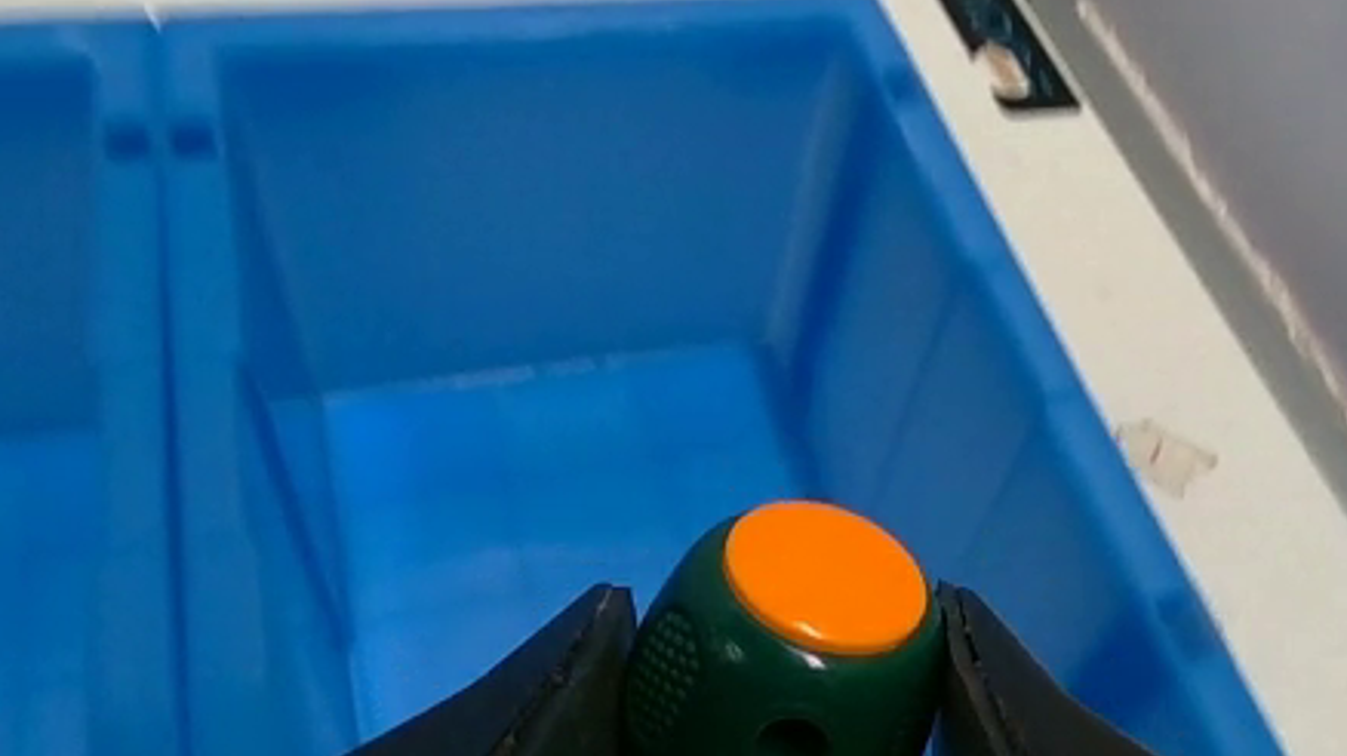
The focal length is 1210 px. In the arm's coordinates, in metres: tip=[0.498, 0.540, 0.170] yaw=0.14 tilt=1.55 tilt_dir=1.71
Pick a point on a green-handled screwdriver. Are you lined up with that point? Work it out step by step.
Green-handled screwdriver: at (782, 683)
Where the gripper would land if it went straight down: (783, 619)
Error right in the picture: about -0.003 m
Error up in the picture: about -0.023 m
Picture right, in the arm's axes = (cos(yaw), sin(yaw)) = (cos(0.14), sin(0.14)) = (0.990, 0.140)
Picture up, in the arm's axes = (-sin(yaw), cos(yaw)) = (-0.140, 0.990)
Move = error right * picture right + error up * picture up = -0.003 * (0.990, 0.140) + (-0.023) * (-0.140, 0.990) = (0.000, -0.023) m
Target = tip + move = (0.498, 0.540) + (0.000, -0.023) = (0.498, 0.517) m
Distance to move = sqrt(0.000^2 + (-0.023)^2) = 0.023 m
Lined up (within 0.02 m)? 0.023 >= 0.02, so no
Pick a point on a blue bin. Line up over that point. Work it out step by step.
Blue bin: at (548, 284)
Where the gripper would land if it went straight down: (783, 619)
Error right in the picture: about -0.050 m
Error up in the picture: about 0.152 m
Picture right, in the arm's axes = (cos(yaw), sin(yaw)) = (cos(0.14), sin(0.14)) = (0.990, 0.140)
Picture up, in the arm's axes = (-sin(yaw), cos(yaw)) = (-0.140, 0.990)
Move = error right * picture right + error up * picture up = -0.050 * (0.990, 0.140) + 0.152 * (-0.140, 0.990) = (-0.071, 0.143) m
Target = tip + move = (0.498, 0.540) + (-0.071, 0.143) = (0.427, 0.683) m
Distance to move = sqrt((-0.071)^2 + 0.143^2) = 0.160 m
Already lined up (within 0.02 m)? 0.160 >= 0.02, so no
